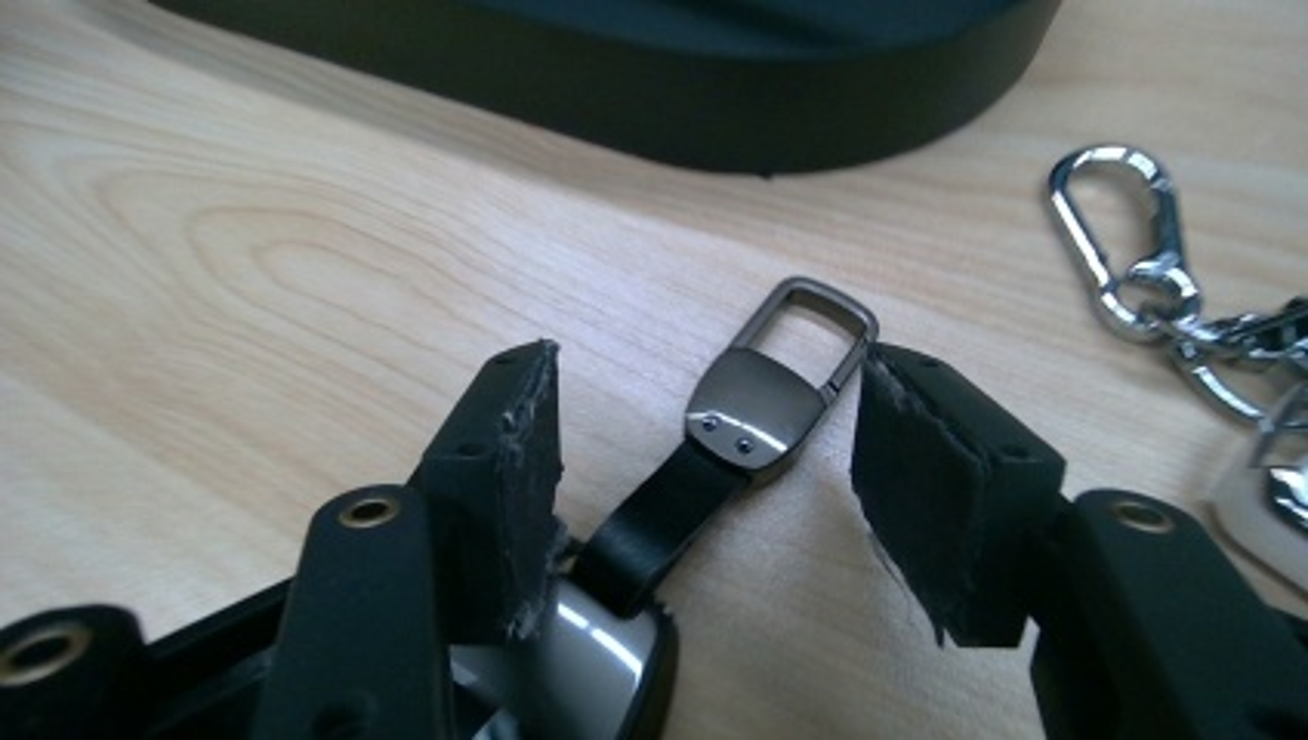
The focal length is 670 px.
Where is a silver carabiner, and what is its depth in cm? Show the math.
Location: (1161, 272)
Opposite edges: (1080, 261), (1176, 219)
Size in the image = √((1176 - 1080)² + (261 - 219)²) = 105 px
Actual size ≈ 2.0 cm
Distance from the camera = focal length · actual size / size in the image = 670 · 2.0 / 105 = 12.8 cm
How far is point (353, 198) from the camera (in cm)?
15.2
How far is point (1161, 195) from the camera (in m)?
0.134
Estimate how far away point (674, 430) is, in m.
0.121
